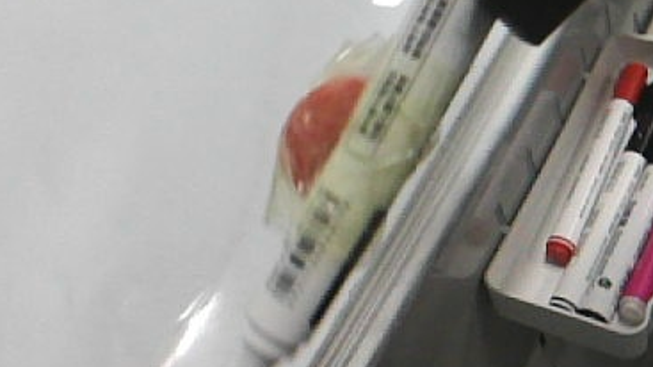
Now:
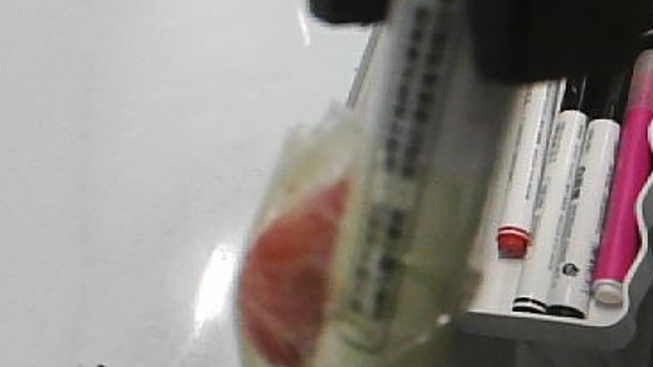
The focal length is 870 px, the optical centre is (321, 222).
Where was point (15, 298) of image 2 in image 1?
[199, 174]
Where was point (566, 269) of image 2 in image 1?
[601, 282]
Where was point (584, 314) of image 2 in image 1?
[608, 321]
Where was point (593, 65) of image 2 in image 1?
moved
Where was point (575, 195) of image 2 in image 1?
[622, 223]
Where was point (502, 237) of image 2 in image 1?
[551, 244]
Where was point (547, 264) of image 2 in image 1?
[585, 274]
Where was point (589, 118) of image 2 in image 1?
[648, 162]
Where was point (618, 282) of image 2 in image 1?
[642, 302]
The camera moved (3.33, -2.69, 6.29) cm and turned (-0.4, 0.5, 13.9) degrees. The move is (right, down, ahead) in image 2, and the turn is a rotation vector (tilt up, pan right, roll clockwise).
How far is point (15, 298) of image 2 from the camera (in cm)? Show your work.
Match in image 1: (199, 174)
Lens distortion: small
Corrected for the turn = (199, 174) rotated by (0.4, -0.5, -13.9) degrees = (183, 200)
Shift in x = 183 - 15 = 168 px
Pixels from centre = 183 - 321 = -138 px
Depth = (focal length * move right - pixels from centre * move ahead) / shift = (870 * 3.33 - (-138) * 6.29) / 168 = (2897.1 - (-868.02)) / 168 = 3765.12 / 168 = 22.4 cm
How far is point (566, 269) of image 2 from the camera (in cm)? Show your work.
Match in image 1: (601, 282)
Lens distortion: small
Corrected for the turn = (601, 282) rotated by (0.4, -0.5, -13.9) degrees = (598, 208)
Shift in y = 208 - 269 = -61 px
Pixels from centre = 208 - 222 = -14 px
Depth = (focal length * move down - pixels from centre * move ahead) / shift = (870 * (-2.69) - (-14) * 6.29) / (-61) = (-2340.3 - (-88.06)) / (-61) = -2252.24 / (-61) = 36.9 cm
